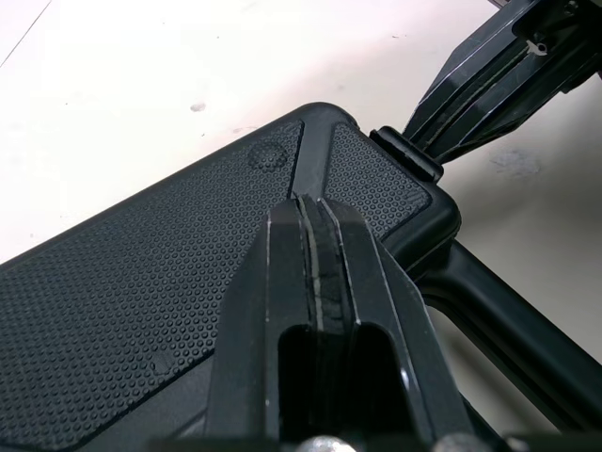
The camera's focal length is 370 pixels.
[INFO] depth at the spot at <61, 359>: 8.9 cm.
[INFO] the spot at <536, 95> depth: 12.3 cm.
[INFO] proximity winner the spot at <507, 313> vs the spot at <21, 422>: The spot at <21, 422>.
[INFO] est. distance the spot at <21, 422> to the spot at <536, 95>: 17.1 cm.
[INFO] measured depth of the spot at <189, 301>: 9.5 cm.
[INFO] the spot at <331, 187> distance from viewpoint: 11.3 cm.
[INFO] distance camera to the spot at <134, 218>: 11.4 cm.
